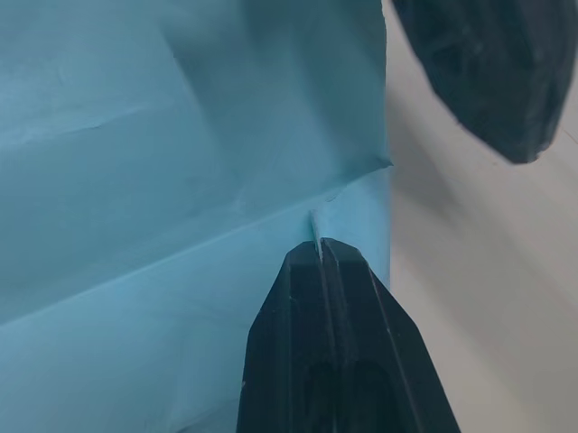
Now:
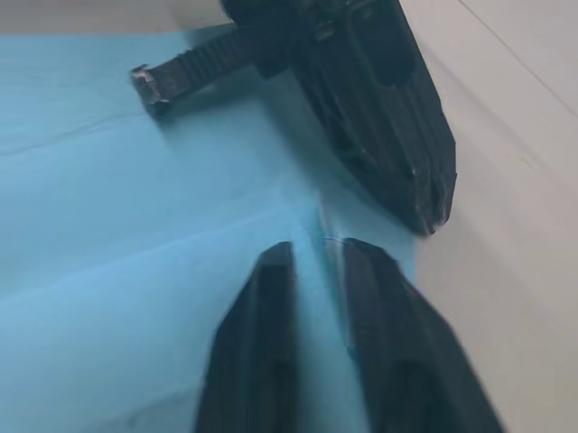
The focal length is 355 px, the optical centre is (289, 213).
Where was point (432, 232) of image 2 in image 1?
moved
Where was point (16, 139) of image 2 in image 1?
out of view
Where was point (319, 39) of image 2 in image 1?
moved
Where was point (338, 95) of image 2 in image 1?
moved
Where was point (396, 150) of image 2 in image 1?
moved
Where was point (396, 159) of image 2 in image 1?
moved
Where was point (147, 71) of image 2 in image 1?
moved
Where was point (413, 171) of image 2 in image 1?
moved
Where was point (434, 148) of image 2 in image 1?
moved
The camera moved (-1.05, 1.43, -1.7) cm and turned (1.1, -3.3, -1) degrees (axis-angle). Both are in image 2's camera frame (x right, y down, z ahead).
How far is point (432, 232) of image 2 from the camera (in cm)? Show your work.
Same point in image 1: it moved, so can't triangulate
Estimated depth: about 11.2 cm
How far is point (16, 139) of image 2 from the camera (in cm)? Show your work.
Same point in image 1: out of view, so can't triangulate
Estimated depth: about 9.8 cm
